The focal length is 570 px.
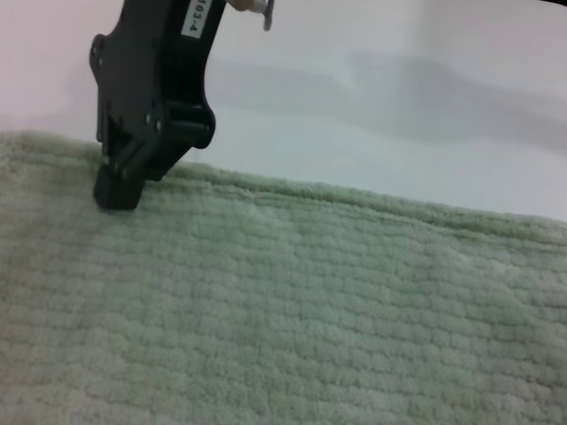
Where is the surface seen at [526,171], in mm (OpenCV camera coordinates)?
(153, -26, 367)

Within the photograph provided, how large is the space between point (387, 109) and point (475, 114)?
6.4 centimetres

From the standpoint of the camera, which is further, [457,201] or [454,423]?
[457,201]

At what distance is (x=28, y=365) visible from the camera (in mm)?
216

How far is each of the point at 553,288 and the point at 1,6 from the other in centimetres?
45.0

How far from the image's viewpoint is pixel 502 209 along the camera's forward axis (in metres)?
0.334

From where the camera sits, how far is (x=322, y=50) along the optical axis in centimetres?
46.5

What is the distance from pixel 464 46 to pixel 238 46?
19.7 centimetres

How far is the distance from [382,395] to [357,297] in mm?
49

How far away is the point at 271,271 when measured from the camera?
10.50 inches

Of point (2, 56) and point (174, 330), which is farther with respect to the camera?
point (2, 56)

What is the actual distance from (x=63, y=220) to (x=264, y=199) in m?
0.101

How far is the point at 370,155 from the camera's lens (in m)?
0.362

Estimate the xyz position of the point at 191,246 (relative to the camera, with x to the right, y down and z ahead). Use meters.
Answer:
(-0.044, 0.016, 0.272)

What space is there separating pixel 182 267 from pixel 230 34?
26.6 cm

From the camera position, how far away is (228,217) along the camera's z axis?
289 mm

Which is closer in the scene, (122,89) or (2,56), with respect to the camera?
(122,89)

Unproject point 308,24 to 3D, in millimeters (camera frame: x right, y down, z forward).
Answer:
(22, -163, 499)

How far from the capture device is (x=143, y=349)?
8.95 inches

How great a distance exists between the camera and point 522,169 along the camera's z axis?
1.207 feet

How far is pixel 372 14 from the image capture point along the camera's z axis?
1.748 feet
